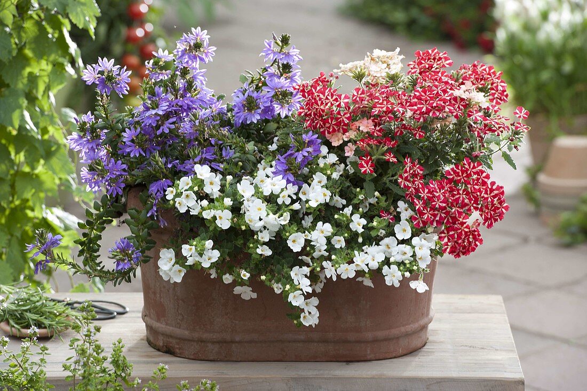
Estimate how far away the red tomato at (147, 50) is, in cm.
606.9
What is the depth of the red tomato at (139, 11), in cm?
599.9
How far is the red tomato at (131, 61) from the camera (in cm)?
582.7
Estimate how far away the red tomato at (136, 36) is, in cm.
598.3
